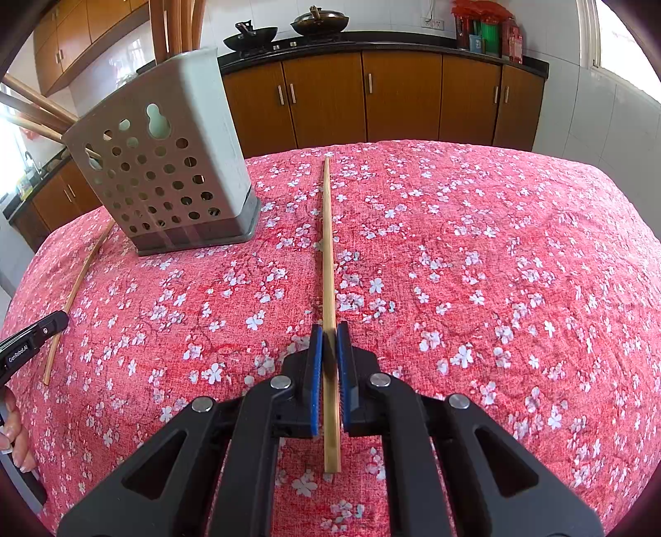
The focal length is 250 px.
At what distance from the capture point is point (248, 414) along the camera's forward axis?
62 mm

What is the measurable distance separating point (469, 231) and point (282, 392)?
17.2 cm

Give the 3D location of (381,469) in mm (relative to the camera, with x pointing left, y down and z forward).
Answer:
(-23, 88, 84)

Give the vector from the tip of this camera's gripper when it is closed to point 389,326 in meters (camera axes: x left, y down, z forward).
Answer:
(-0.031, -0.006, 0.002)

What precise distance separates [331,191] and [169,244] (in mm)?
151

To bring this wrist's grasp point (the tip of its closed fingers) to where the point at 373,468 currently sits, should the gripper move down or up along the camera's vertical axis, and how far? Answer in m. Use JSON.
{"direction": "down", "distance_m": 0.051}

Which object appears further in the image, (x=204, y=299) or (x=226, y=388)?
(x=204, y=299)

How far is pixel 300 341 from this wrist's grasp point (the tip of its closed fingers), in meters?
0.017

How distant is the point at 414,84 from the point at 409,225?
50.02 inches

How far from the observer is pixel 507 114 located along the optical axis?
103.0 cm

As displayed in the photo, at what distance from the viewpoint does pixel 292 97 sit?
1.057m

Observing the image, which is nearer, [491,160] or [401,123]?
[491,160]

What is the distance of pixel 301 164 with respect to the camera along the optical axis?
0.261 meters

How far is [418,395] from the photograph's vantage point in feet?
0.233

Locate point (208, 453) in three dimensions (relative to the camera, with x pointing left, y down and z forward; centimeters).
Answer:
(3.4, 5.1, 5.1)

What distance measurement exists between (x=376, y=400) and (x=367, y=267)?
0.098m

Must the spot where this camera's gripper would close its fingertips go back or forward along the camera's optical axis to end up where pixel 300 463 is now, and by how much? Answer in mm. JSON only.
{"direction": "back", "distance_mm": 39}

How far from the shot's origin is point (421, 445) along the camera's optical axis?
0.164 feet

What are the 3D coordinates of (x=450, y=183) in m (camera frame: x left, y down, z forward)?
(-0.115, -0.082, 0.216)

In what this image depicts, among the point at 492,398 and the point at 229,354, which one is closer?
the point at 492,398

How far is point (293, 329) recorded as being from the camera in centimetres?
13.6

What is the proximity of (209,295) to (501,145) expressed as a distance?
175.5 cm

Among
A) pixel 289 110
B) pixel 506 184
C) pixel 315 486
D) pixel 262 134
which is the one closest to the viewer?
pixel 315 486

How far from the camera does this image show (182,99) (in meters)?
0.100

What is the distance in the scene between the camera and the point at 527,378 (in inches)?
3.78

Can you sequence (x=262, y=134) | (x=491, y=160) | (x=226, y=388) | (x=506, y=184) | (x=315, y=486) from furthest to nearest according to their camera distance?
(x=262, y=134)
(x=491, y=160)
(x=506, y=184)
(x=226, y=388)
(x=315, y=486)

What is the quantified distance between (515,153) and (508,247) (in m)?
0.234
